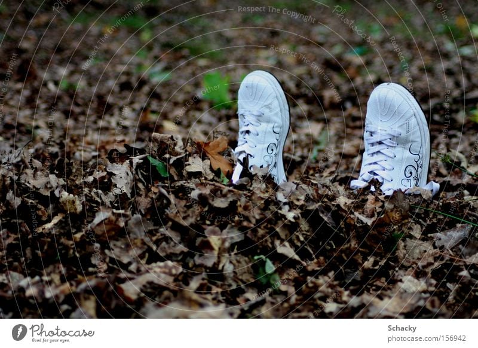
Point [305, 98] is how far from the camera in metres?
1.69 metres
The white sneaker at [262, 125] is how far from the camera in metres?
1.12 metres
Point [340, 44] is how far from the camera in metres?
2.03 metres
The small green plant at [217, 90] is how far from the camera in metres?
1.66 metres
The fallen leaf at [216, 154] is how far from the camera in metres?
1.07 metres
